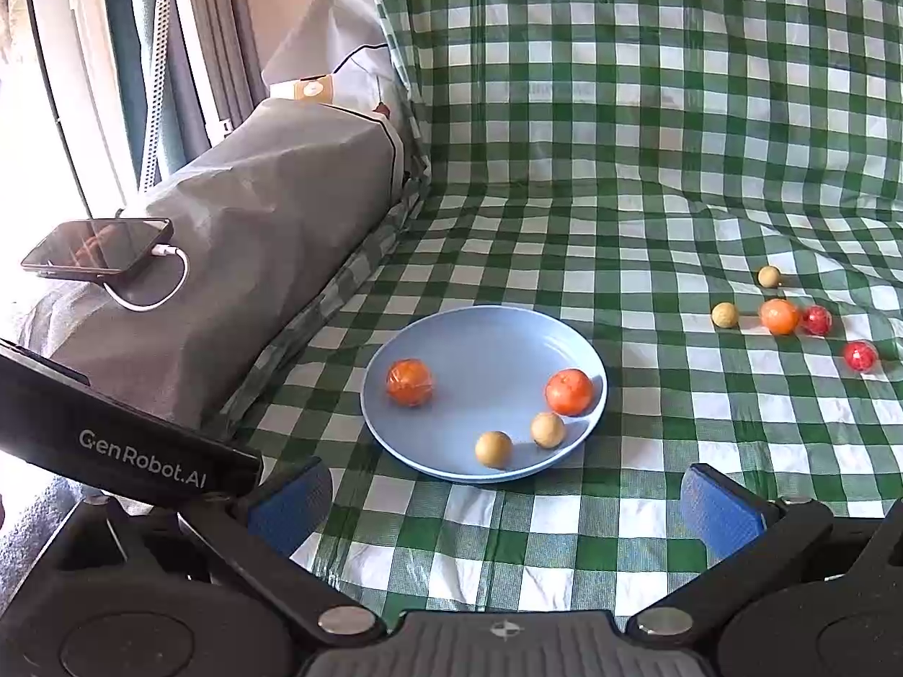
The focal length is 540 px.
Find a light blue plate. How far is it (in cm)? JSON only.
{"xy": [491, 360], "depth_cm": 48.0}
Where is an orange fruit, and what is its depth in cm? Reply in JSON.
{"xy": [571, 389], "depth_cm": 41.7}
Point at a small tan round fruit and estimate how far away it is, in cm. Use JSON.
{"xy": [495, 448], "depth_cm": 38.4}
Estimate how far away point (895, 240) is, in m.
0.594
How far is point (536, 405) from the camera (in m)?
0.436
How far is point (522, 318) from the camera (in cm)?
50.1
